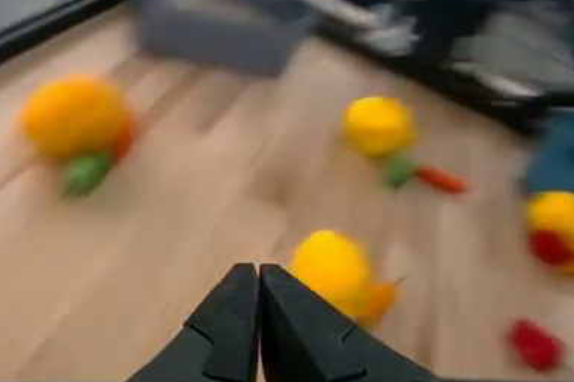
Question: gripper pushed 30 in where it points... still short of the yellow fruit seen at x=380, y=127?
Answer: no

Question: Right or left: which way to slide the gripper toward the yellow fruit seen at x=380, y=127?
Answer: right

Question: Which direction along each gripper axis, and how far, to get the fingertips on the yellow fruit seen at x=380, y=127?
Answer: right: 5.7 in, then down: 1.4 in, then forward: 14.6 in

